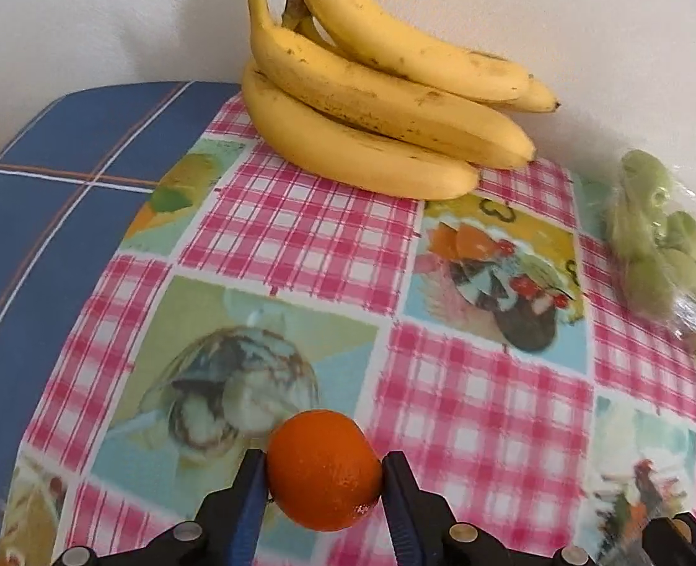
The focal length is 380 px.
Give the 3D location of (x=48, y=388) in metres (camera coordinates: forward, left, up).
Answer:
(0.154, 0.162, -0.049)

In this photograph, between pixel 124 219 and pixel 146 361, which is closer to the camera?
pixel 146 361

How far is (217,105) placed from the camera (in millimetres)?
296

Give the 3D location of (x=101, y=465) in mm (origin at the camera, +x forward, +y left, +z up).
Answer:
(137, 117, -81)

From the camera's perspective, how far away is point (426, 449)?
15.7 centimetres

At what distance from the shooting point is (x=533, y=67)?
0.237 m

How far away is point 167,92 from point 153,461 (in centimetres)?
33.5

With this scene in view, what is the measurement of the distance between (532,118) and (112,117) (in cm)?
37.1

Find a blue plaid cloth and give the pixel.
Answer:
[4, 269]

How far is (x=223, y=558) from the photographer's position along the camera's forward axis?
2.40 inches

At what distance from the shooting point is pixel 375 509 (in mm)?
142

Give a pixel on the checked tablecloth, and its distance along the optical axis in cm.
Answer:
(469, 420), 16.6 cm

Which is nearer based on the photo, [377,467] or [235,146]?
[377,467]

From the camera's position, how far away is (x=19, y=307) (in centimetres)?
18.0

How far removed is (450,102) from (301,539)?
0.237 m

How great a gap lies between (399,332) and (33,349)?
8.28 inches

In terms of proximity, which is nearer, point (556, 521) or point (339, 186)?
point (556, 521)

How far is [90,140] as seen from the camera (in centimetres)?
27.4

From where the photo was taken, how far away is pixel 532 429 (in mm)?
165
